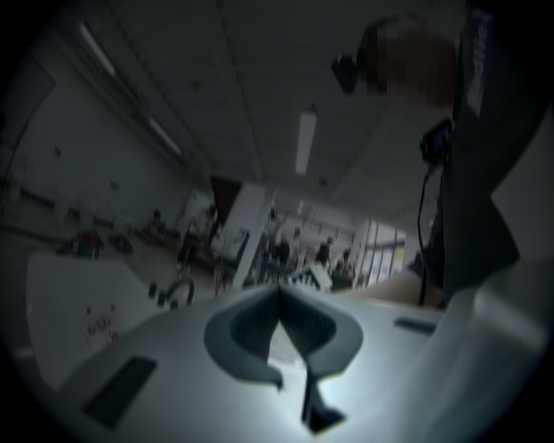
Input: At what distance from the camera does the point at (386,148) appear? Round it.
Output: The point at (386,148) sits about 1.5 m away.
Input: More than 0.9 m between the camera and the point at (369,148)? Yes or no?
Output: Yes.
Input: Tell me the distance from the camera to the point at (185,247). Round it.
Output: I'd say 2.6 m.
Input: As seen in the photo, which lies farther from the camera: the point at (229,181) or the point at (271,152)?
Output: Farther: the point at (229,181)
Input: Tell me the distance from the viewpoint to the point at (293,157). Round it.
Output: Close to 2.5 m.
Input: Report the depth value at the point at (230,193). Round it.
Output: About 4.5 m from the camera.
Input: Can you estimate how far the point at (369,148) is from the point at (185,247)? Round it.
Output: roughly 3.9 m
